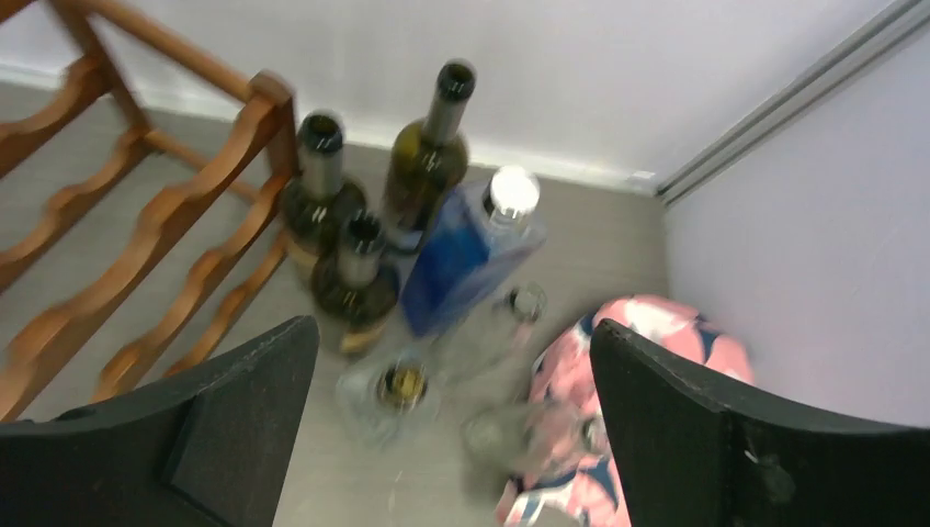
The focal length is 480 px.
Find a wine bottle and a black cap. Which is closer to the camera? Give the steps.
Wine bottle: pixel (428, 169), depth ≈ 42.7 cm
Black cap: pixel (456, 74), depth ≈ 35.0 cm
Depths: 35.0 < 42.7
Closer to the camera: black cap
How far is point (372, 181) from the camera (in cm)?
62.5
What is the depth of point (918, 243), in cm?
42.4
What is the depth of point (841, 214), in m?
0.49
